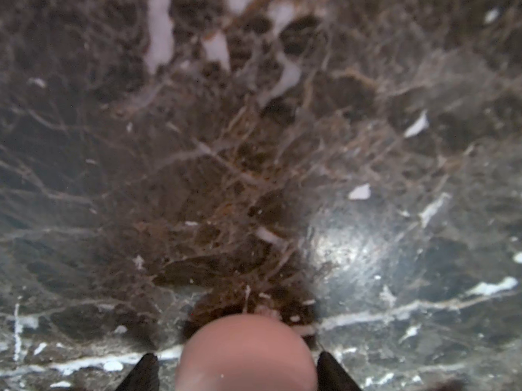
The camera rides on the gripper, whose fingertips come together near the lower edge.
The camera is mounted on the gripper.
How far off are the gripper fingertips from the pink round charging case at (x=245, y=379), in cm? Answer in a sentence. From the end effector fingertips to the pink round charging case at (x=245, y=379) it is 1.8cm.
